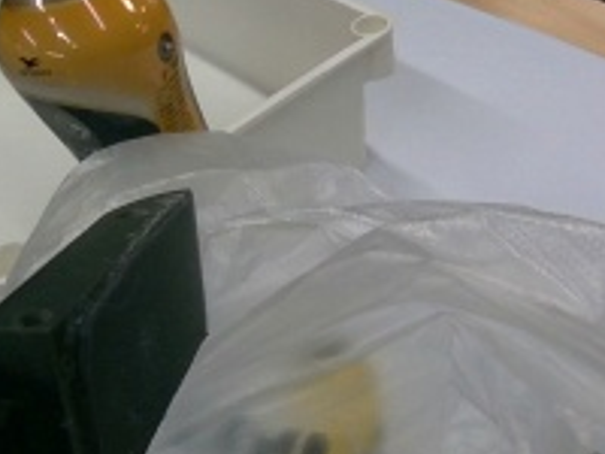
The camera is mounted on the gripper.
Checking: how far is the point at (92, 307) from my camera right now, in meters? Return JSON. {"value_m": 0.073}
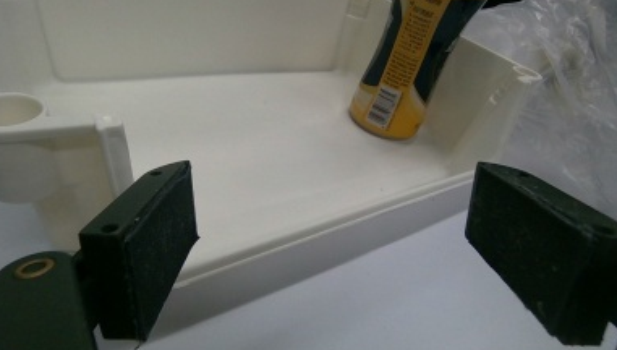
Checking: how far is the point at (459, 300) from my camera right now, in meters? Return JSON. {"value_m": 0.182}
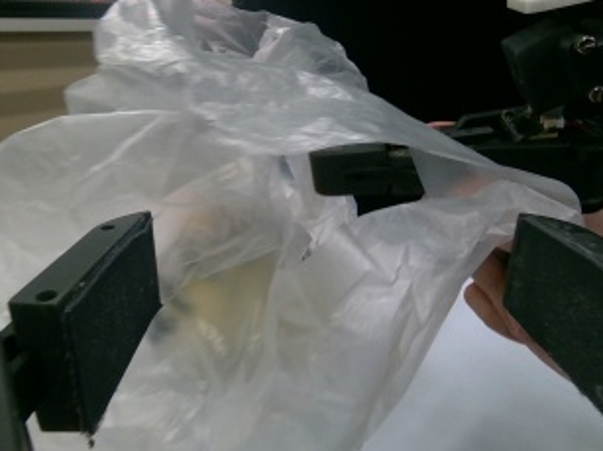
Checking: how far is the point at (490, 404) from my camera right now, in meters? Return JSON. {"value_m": 0.311}
